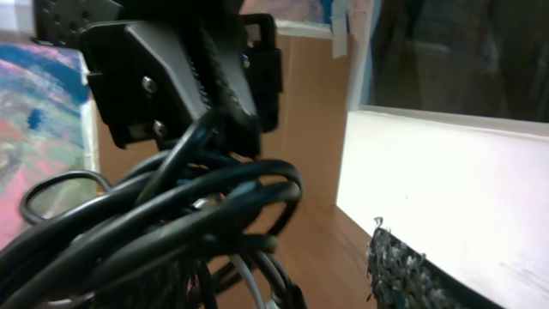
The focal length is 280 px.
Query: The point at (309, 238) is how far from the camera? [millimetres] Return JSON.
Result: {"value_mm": 788}
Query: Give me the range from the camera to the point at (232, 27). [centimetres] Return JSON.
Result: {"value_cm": 12.4}
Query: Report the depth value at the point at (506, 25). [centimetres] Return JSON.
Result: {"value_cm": 52.1}
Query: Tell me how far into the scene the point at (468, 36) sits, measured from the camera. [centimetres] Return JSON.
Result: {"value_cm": 59.9}
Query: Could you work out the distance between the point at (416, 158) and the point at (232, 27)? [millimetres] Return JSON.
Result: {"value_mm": 660}
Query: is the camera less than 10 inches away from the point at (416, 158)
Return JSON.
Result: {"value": false}
